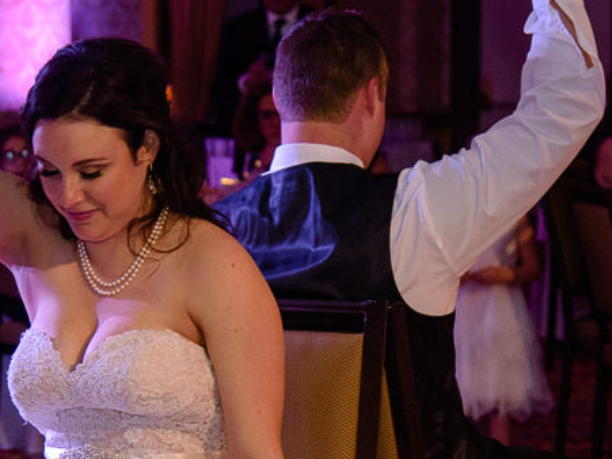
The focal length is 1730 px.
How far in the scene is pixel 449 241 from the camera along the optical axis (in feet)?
9.12

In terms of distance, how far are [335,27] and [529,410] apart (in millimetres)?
2825

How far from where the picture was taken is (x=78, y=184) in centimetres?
224

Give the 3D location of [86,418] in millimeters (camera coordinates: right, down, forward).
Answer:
(-290, 250, 2269)

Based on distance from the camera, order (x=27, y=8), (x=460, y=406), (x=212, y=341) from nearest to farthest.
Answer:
(x=212, y=341)
(x=460, y=406)
(x=27, y=8)

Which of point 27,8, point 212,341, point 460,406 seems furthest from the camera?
point 27,8

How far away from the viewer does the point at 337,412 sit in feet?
7.84

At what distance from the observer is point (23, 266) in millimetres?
2454

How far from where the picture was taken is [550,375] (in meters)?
7.88

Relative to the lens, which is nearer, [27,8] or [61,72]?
[61,72]

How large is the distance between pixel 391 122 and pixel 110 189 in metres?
9.26

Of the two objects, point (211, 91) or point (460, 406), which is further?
point (211, 91)

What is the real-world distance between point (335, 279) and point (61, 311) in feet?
1.89

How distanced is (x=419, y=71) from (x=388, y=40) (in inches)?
15.4

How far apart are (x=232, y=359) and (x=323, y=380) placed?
0.78 ft

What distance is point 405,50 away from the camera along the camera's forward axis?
11.4 meters

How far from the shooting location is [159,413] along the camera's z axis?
2.23m

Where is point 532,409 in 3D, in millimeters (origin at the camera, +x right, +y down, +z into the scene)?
(721, 572, 5470)

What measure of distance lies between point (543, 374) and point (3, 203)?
3.27 metres

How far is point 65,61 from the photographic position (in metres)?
2.25

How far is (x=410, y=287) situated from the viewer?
9.20 feet

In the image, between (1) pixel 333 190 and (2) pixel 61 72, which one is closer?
(2) pixel 61 72

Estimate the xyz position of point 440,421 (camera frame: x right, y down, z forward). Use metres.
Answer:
(0.22, 0.31, 2.77)
